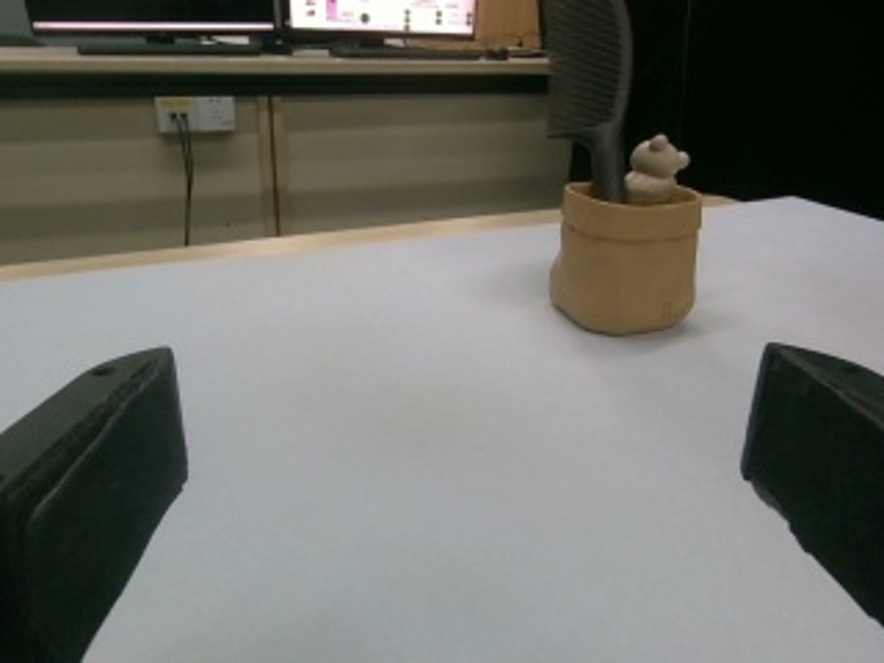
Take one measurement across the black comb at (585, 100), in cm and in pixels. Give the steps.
True span ≈ 4.6 cm
Endpoints: (551, 100), (628, 100)
Span in pixels = 628 − 551 = 77 px
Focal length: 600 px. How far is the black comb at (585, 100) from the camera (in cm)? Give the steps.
Distance = focal length × true span / span in pixels = 600 × 4.6 / 77 = 35.8 cm
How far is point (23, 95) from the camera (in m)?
1.205
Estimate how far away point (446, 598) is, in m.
0.191
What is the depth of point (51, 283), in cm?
39.3
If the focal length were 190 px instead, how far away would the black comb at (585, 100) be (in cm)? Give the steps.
Distance = focal length × true span / span in pixels = 190 × 4.6 / 77 = 11.4 cm
